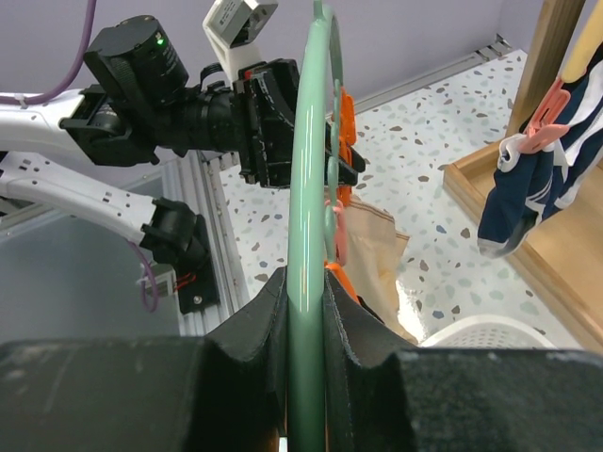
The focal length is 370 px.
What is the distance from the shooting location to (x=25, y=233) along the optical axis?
832mm

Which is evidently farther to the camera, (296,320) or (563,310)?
(563,310)

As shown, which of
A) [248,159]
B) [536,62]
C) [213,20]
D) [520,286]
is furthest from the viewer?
[520,286]

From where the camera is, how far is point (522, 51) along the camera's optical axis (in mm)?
780

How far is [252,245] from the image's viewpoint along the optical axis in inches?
26.59

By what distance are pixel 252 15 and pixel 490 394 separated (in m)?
0.31

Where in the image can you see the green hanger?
(306,187)

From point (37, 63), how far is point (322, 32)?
65.9cm

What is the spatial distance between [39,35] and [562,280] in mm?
846

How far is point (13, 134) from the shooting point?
38.4 cm

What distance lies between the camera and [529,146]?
11.01 inches

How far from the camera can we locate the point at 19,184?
0.48 m

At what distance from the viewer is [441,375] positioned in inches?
1.27

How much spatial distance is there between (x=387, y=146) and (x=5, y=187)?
61.5cm

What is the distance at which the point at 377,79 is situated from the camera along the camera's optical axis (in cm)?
84.5

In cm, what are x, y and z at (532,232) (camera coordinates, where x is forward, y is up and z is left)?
(56.2, 0.0, -34.2)

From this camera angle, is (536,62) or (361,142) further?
(361,142)

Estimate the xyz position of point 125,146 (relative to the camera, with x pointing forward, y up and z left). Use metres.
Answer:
(0.356, 0.083, 0.177)
